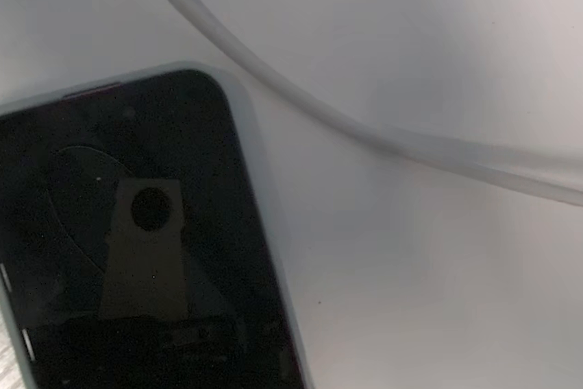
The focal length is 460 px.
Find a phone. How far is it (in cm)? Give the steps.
Location: (118, 221)
Endpoints: (29, 382), (286, 308)
Span in pixels = √((286 - 29)² + (382 - 308)²) = 267 px
True span ≈ 7.0 cm
Distance = focal length · true span / span in pixels = 460 · 7.0 / 267 = 12.1 cm
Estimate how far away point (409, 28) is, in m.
0.150
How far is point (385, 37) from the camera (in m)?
0.148
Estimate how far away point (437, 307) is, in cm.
15.4
